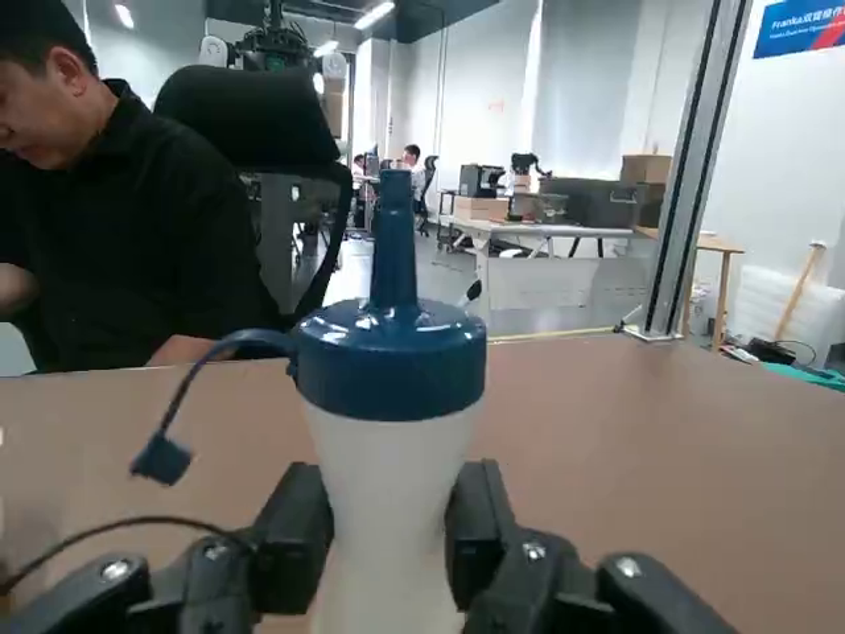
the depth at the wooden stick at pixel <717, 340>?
about 255.1 cm
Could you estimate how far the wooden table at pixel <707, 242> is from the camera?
about 234.6 cm
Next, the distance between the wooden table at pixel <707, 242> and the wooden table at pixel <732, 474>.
about 229.6 cm
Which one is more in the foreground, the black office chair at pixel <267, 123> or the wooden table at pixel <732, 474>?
the wooden table
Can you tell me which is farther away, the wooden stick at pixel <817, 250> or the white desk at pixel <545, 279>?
the wooden stick
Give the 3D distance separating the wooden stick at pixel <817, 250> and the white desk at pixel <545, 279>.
about 172.3 cm
